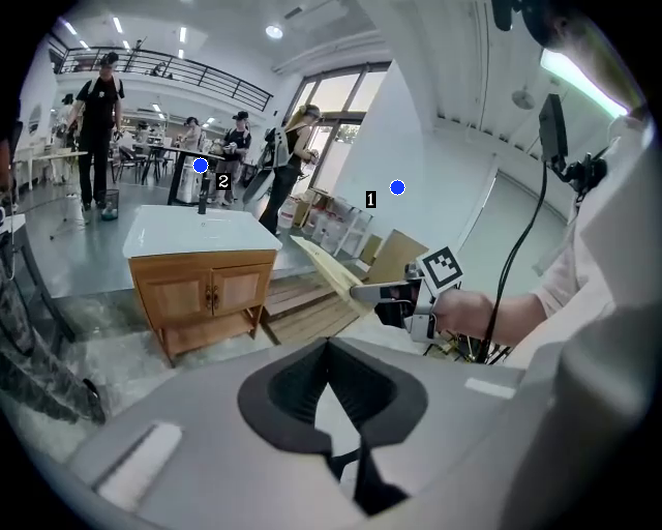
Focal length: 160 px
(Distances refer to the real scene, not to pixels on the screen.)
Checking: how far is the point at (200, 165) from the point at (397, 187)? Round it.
14 feet
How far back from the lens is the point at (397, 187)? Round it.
7 feet
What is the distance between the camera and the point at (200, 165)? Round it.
9 feet
